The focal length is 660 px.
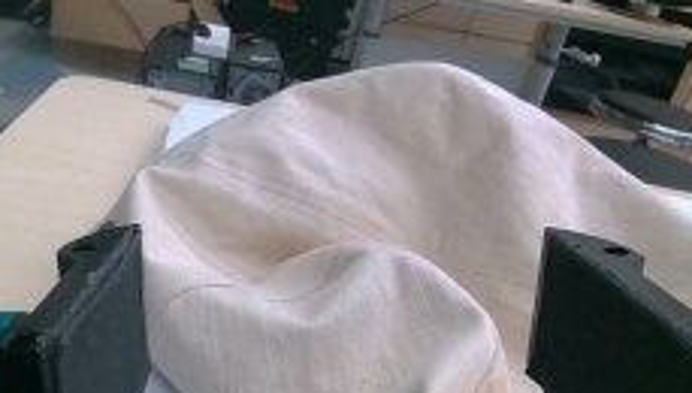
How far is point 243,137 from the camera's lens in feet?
0.83

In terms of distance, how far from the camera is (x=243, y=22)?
9.345 ft

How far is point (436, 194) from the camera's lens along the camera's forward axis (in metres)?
0.27

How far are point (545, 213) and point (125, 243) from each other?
19.4cm

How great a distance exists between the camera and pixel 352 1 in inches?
111.92

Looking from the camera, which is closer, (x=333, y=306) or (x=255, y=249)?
(x=333, y=306)

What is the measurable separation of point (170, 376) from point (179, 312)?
20 mm

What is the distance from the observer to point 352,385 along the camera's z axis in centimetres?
18.6

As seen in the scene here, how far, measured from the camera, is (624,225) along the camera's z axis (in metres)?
0.27

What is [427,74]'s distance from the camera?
10.96 inches

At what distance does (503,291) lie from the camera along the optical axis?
0.821 ft

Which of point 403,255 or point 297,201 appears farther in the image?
point 297,201

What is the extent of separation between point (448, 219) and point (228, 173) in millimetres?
91

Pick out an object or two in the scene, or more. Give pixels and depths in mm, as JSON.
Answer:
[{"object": "hat", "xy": [394, 334], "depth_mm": 196}]

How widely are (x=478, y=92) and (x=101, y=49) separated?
2.48 m

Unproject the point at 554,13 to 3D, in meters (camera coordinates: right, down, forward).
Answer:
(0.467, -0.412, 1.573)

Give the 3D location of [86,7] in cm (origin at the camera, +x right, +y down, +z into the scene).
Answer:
(-95.4, -69.2, 236.1)

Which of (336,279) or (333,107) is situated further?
(333,107)
